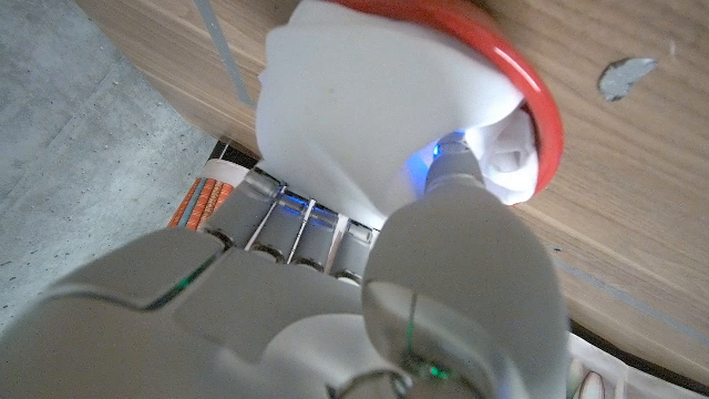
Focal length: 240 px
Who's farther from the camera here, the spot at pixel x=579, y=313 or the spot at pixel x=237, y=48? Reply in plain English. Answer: The farther one is the spot at pixel x=579, y=313.
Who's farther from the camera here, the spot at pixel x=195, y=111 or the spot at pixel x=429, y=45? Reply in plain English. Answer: The farther one is the spot at pixel x=195, y=111.
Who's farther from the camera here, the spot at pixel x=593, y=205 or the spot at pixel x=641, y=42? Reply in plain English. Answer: The farther one is the spot at pixel x=593, y=205.
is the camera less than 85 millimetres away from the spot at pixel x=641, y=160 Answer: No
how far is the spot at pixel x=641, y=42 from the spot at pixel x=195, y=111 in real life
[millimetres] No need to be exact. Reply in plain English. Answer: ~539 millimetres
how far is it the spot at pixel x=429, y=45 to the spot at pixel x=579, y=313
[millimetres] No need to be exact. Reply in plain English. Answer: They're about 597 millimetres apart.
